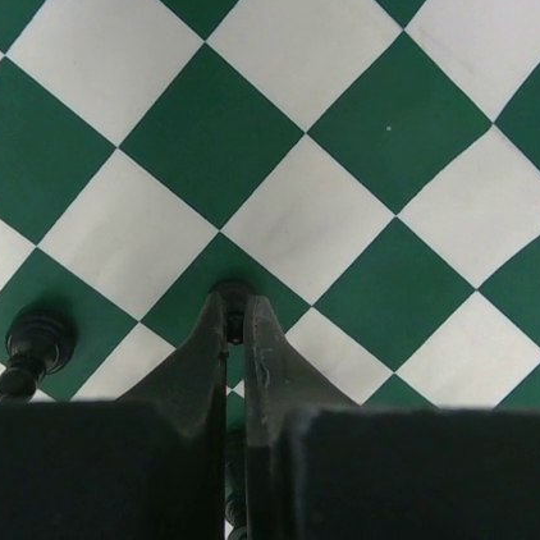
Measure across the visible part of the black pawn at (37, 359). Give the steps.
Physical size ≈ 1.6 cm
Edges: (8, 353), (64, 365)
Size in pixels = sqrt((64 - 8)^2 + (365 - 353)^2) = 57 px
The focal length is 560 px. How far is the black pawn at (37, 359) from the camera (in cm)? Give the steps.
Distance from the camera = focal length * physical size / size in pixels = 560 * 1.6 / 57 = 15.7 cm
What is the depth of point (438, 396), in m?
0.183
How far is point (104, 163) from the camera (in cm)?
15.4
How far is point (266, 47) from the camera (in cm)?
14.9
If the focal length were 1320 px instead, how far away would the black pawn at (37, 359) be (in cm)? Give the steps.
Distance from the camera = focal length * physical size / size in pixels = 1320 * 1.6 / 57 = 37.1 cm
